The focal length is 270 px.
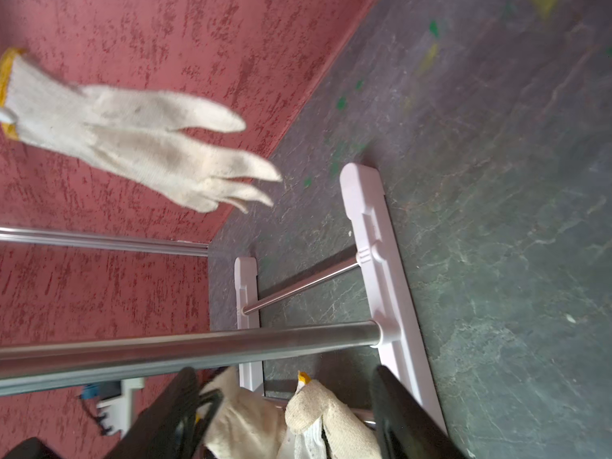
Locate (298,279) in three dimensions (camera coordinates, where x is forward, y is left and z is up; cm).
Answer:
(49.8, 1.6, -8.5)

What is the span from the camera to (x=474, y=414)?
0.259 m

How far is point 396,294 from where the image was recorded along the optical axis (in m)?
0.305

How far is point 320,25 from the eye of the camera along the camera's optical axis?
0.450m

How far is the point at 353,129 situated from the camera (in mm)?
423

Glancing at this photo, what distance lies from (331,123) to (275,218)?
0.725 ft

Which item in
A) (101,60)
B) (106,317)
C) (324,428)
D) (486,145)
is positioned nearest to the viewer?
(486,145)

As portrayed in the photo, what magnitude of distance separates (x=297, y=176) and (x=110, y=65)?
0.360 m

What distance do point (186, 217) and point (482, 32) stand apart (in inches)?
31.59

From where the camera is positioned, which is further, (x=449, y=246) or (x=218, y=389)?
(x=218, y=389)

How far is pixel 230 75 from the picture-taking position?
48.1 centimetres

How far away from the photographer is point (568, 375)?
8.51 inches

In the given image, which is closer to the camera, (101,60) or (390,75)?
(390,75)

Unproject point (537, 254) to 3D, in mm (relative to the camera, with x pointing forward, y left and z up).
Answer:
(237, -186, -19)

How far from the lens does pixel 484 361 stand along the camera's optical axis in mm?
258

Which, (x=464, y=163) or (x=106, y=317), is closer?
(x=464, y=163)

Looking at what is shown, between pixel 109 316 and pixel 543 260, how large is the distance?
38.25 inches

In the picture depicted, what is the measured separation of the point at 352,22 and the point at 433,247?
1.203 feet

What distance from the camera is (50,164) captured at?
1.796 ft

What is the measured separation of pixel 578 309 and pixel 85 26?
63.3 cm

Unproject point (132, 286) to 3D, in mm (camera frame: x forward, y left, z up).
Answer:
(835, 569, -172)

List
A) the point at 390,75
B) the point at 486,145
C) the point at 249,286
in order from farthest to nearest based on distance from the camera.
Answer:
the point at 249,286, the point at 390,75, the point at 486,145

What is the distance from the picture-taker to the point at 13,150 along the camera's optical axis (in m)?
0.499
